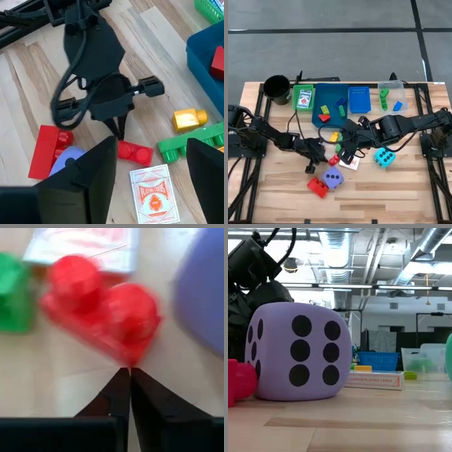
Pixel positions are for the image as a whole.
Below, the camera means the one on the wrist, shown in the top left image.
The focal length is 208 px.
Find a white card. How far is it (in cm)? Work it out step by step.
Position in the image: (151, 191)
Opposite edges: (133, 200), (174, 192)
Size in the image = √((174 - 133)² + (200 - 192)²) = 42 px
Real size ≈ 6.8 cm
Depth = focal length · real size / size in the image = 208 · 6.8 / 42 = 33.7 cm
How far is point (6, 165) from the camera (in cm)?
40.1
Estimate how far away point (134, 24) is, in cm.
47.2
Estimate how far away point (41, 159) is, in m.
0.36
